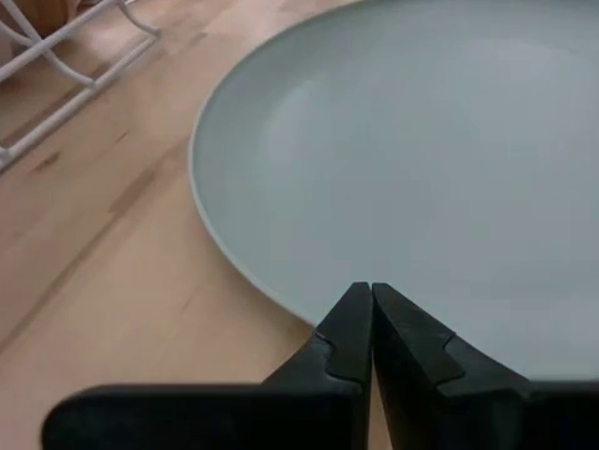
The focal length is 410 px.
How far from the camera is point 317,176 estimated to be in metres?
0.187

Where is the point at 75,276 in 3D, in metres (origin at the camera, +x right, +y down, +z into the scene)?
(-0.094, 0.022, 0.177)

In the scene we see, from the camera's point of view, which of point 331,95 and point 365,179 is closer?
point 365,179

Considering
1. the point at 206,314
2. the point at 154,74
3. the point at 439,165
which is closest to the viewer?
the point at 206,314

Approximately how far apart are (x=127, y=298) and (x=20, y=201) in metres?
0.099

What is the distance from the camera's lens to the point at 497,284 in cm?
13.6

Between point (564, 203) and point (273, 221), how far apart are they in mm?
119

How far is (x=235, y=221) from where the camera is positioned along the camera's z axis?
16.9cm

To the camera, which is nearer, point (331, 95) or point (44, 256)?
point (44, 256)

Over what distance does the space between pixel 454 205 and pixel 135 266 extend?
0.446ft

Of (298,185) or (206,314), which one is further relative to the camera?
(298,185)

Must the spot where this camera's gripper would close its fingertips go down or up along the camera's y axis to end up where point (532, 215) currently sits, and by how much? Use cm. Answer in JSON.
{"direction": "up", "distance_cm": 2.4}

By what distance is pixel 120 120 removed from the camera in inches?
10.00

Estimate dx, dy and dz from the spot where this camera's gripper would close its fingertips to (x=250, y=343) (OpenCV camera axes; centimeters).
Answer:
(-3.7, 2.1, 3.5)

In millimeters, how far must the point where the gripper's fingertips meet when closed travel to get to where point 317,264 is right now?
49

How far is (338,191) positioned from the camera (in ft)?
0.587

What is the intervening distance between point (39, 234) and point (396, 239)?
165 mm

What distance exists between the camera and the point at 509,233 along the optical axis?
0.149m

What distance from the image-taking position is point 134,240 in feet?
0.608

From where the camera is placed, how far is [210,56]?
0.957 feet

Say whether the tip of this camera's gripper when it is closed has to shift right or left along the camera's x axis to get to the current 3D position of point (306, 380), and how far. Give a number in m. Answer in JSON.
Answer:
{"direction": "left", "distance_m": 0.019}

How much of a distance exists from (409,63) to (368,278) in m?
0.148

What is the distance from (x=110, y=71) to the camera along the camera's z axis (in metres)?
0.287

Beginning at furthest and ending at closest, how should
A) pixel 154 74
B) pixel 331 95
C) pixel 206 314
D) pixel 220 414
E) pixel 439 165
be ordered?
pixel 154 74
pixel 331 95
pixel 439 165
pixel 206 314
pixel 220 414

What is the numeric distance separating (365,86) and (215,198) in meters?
0.109

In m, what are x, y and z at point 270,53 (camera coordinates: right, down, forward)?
(-0.017, -0.099, 0.237)

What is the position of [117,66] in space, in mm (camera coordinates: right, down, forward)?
(-125, -110, 291)
